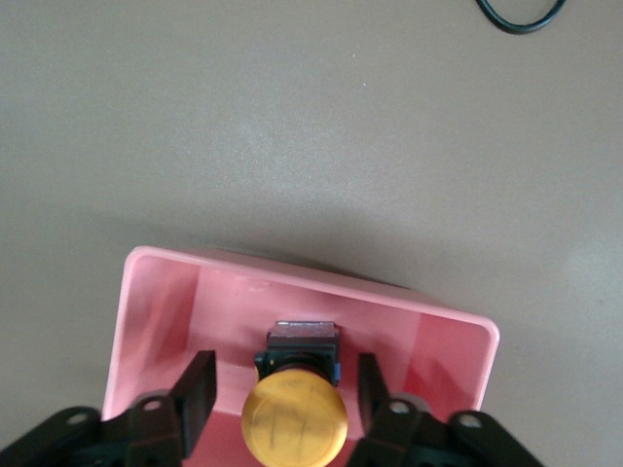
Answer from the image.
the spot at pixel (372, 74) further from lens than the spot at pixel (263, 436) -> Yes.
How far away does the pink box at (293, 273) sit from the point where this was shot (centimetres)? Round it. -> 15 cm.
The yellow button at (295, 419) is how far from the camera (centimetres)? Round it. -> 13 cm.
